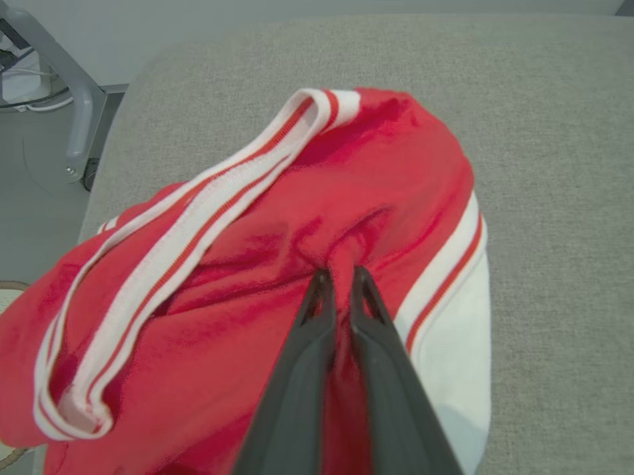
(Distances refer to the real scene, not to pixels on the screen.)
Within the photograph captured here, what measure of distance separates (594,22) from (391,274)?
0.289m

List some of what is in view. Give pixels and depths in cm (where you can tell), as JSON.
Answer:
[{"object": "table leg", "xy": [88, 107], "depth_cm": 64.1}, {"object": "garment", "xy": [351, 185]}]

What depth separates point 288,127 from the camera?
135mm

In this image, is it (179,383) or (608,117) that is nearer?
(179,383)

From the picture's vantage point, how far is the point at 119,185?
0.238 m

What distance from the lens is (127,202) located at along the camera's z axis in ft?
0.748

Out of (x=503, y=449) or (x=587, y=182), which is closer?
(x=503, y=449)

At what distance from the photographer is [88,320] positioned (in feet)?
0.471

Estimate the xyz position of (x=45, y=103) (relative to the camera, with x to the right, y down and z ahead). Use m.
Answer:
(-0.610, -0.302, 0.779)

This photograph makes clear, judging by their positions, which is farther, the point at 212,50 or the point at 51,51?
the point at 51,51

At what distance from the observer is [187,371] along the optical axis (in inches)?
5.29

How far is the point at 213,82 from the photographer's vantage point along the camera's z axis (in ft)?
0.827

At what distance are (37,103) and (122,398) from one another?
92.4 centimetres

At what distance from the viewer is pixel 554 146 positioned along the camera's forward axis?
0.183 meters

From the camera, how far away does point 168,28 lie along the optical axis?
0.525 metres

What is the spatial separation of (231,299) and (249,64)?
0.637 ft

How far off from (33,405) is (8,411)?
20mm

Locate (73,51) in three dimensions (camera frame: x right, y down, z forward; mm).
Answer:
(-402, -310, 571)
